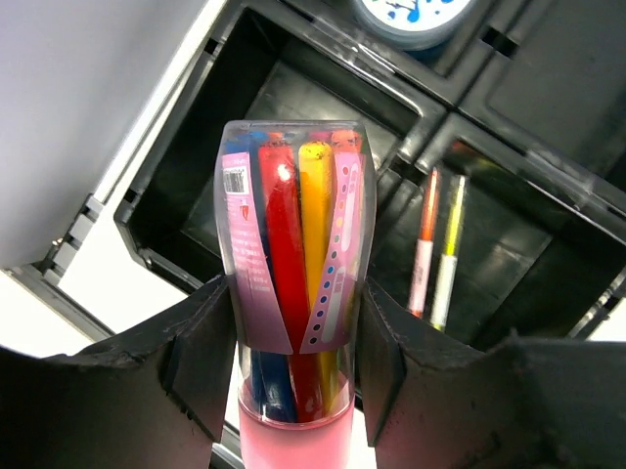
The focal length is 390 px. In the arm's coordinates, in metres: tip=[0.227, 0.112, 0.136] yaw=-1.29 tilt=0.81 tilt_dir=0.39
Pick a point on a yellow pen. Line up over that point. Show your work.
Yellow pen: pixel (460, 181)
Going straight down, the gripper lands at: (297, 280)
Error right in the image ≈ 0.089 m
Error up in the image ≈ 0.046 m
Image right, in the arm's axes = (cos(yaw), sin(yaw)) = (cos(-1.29), sin(-1.29)) = (0.277, -0.961)
Image up, in the arm's axes = (-sin(yaw), cos(yaw)) = (0.961, 0.277)
Move = error right · image right + error up · image up = 0.089 · (0.277, -0.961) + 0.046 · (0.961, 0.277) = (0.069, -0.073) m
New position = tip + move = (0.227, 0.112) + (0.069, -0.073) = (0.296, 0.039) m
Distance to move = √(0.069² + (-0.073)²) = 0.100 m
Lined up before moving (within 0.02 m)? 0.100 ≥ 0.02, so no
